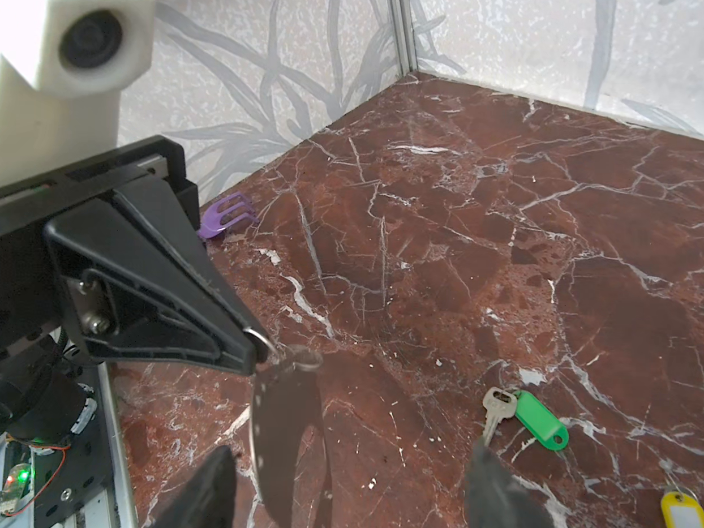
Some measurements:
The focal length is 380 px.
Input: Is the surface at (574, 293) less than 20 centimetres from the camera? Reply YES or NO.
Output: NO
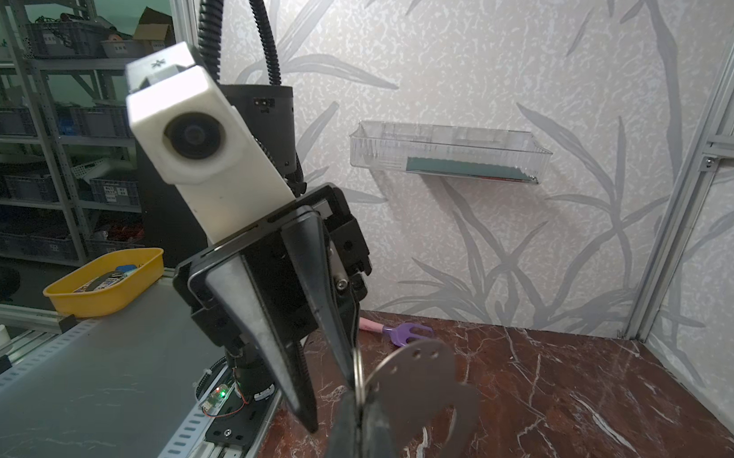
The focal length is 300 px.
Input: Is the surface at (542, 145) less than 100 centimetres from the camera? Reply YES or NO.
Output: YES
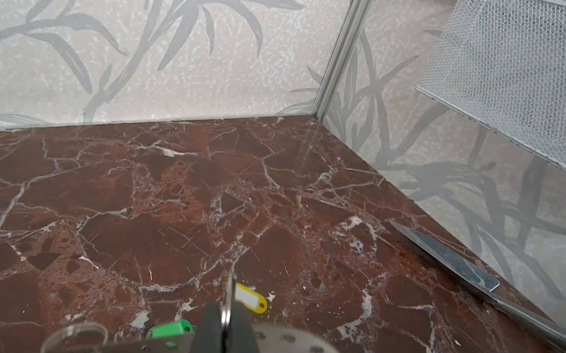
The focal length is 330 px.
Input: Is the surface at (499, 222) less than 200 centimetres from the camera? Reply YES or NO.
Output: YES
